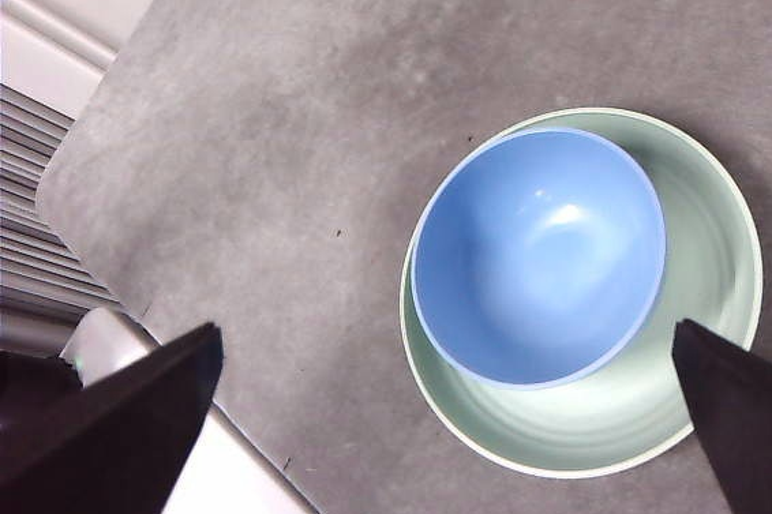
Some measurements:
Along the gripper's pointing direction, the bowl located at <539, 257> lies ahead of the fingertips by 22.2cm.
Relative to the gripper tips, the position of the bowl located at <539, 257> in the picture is higher.
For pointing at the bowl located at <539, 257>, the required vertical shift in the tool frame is down.
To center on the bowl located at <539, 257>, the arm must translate right.
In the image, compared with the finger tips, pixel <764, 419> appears lower.
